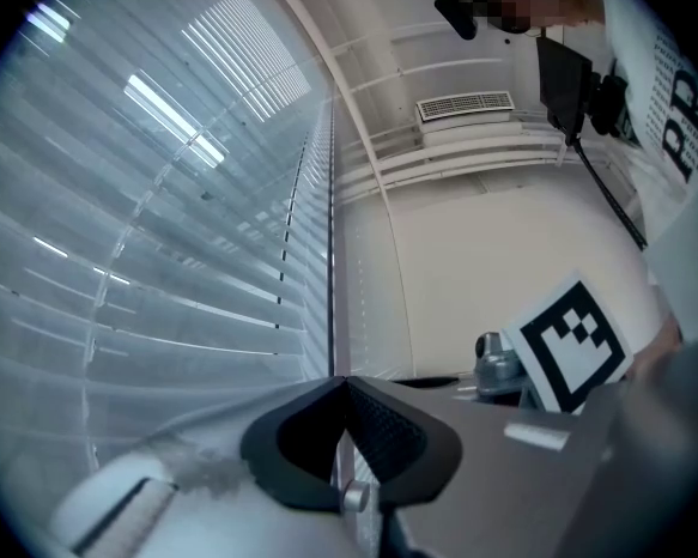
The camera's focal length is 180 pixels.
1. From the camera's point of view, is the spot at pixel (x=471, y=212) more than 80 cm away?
yes
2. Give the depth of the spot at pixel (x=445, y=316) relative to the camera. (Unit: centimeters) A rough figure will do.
about 128 cm
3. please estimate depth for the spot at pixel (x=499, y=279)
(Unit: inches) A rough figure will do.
about 49 in
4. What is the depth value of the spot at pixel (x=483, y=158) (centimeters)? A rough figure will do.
about 132 cm
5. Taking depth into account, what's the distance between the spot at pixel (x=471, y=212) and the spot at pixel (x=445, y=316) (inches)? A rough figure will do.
about 44 in
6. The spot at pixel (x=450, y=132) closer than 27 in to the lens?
no
